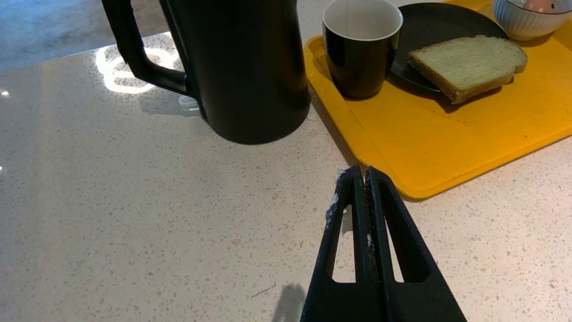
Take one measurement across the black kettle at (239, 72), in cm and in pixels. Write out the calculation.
Real span ≈ 18.8 cm
Edges: (132, 72), (305, 72)
Apparent span = 305 - 132 = 173 px
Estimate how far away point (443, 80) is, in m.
0.428
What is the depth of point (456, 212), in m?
0.366
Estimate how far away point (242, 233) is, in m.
0.351
